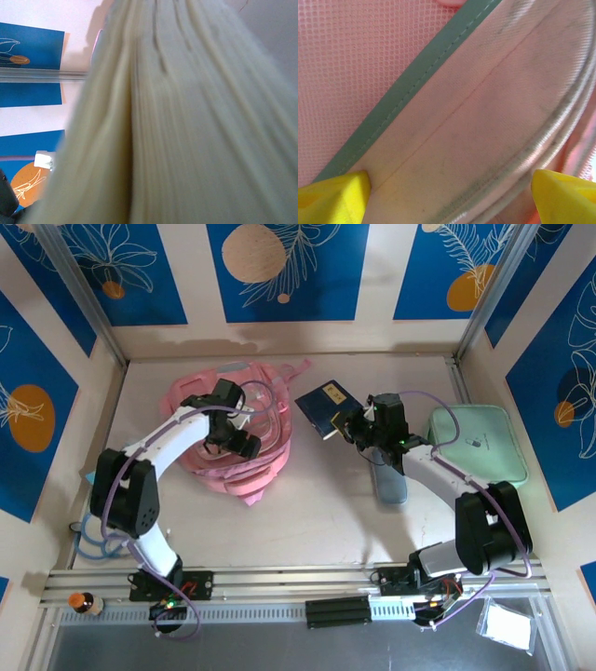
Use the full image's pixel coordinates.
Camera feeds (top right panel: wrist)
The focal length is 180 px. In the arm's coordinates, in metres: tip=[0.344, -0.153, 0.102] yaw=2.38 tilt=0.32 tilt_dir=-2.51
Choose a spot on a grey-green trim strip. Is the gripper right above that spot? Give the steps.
Grey-green trim strip: pixel (414, 89)
Going straight down, the gripper lands at: (450, 179)
Error right in the picture ≈ -0.017 m
Error up in the picture ≈ 0.046 m
Picture right, in the arm's axes = (cos(yaw), sin(yaw)) = (cos(2.38), sin(2.38)) = (-0.724, 0.690)
Picture up, in the arm's axes = (-sin(yaw), cos(yaw)) = (-0.690, -0.724)
Move = error right * picture right + error up * picture up = -0.017 * (-0.724, 0.690) + 0.046 * (-0.690, -0.724) = (-0.019, -0.045) m
Target = tip + move = (0.344, -0.153) + (-0.019, -0.045) = (0.325, -0.198) m
Length of the move = sqrt((-0.019)^2 + (-0.045)^2) = 0.049 m
Lined up (within 0.02 m)? 0.049 >= 0.02, so no
